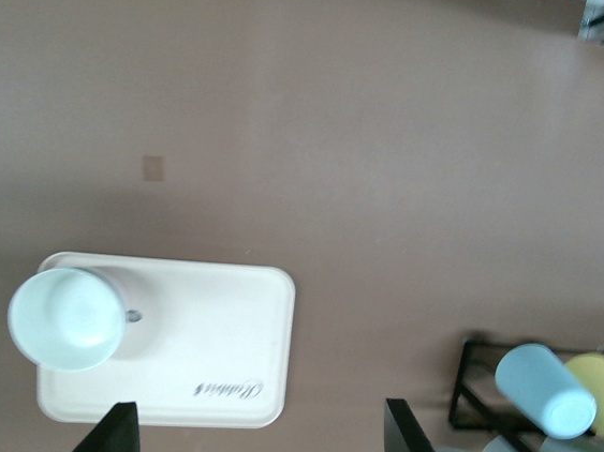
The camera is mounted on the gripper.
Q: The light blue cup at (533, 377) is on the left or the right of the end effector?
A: Right, judging by the image.
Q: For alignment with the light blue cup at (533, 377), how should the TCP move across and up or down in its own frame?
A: The gripper should go 28.7 centimeters right and 10.8 centimeters down.
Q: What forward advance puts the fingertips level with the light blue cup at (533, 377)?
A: About 29.7 centimeters, forward only.
